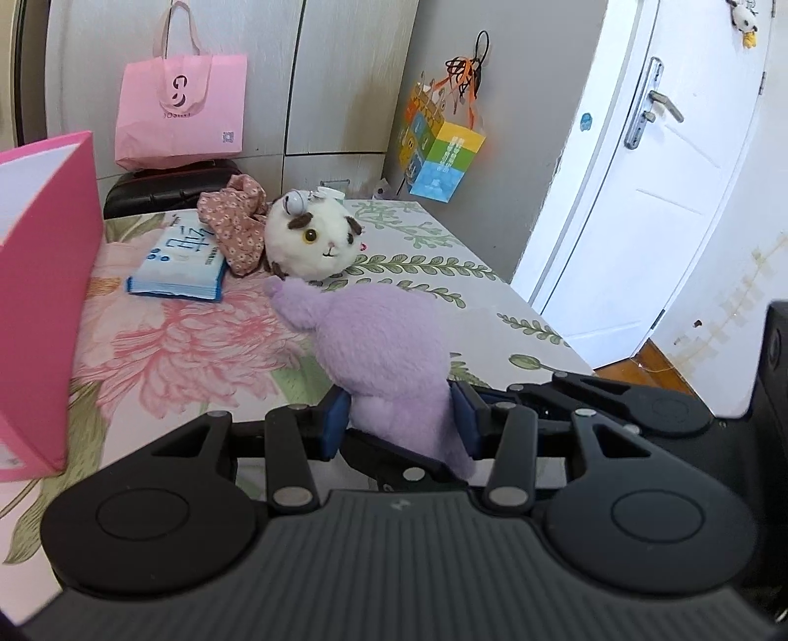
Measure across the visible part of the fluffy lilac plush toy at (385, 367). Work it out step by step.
True size ≈ 4.8 cm
Edge pixels: (348, 393), (444, 329)
Size in pixels = √((444 - 348)² + (393 - 329)²) = 115 px
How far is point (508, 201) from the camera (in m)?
0.73
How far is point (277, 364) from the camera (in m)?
0.23
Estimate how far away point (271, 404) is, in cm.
20.2
